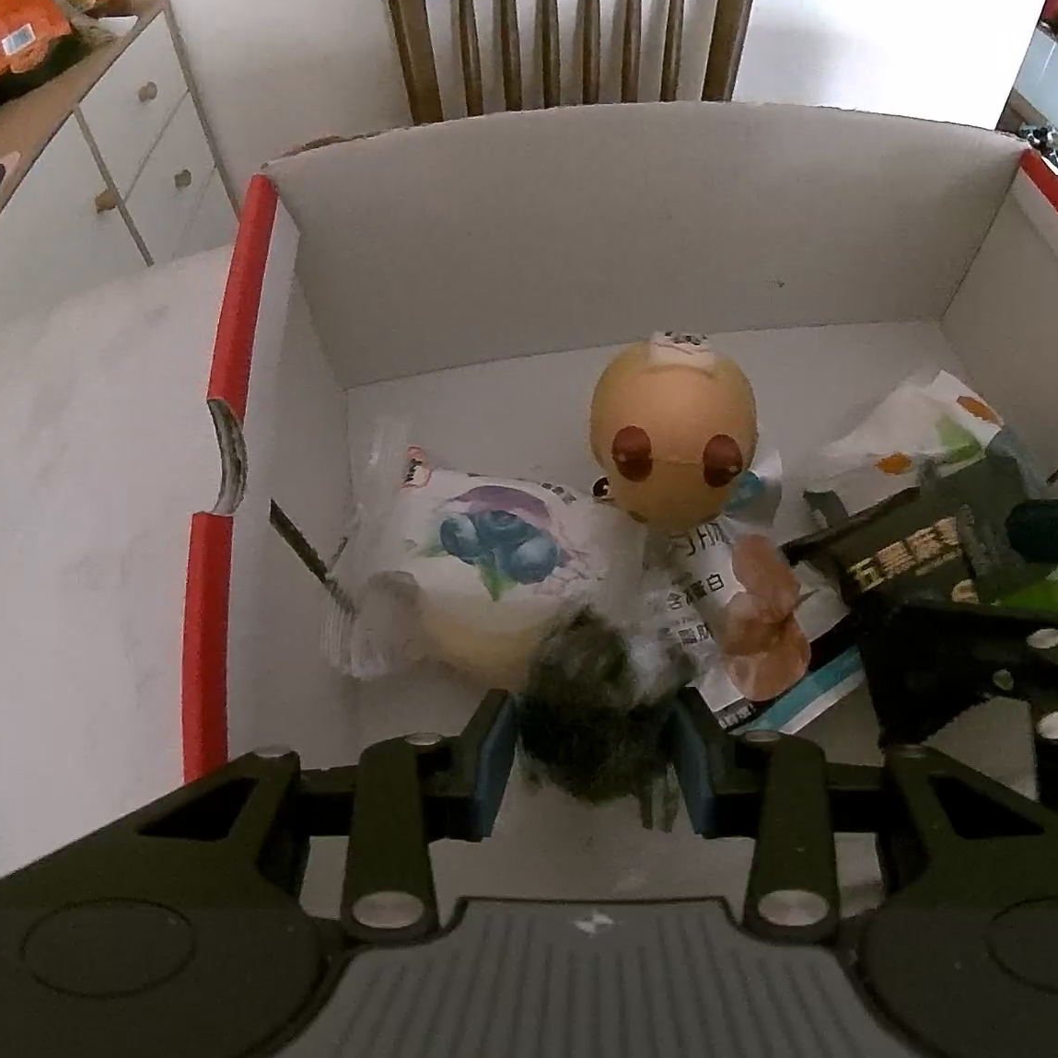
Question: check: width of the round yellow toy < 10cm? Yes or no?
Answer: Yes

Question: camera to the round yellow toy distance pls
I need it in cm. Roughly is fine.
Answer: Roughly 16cm from the viewpoint.

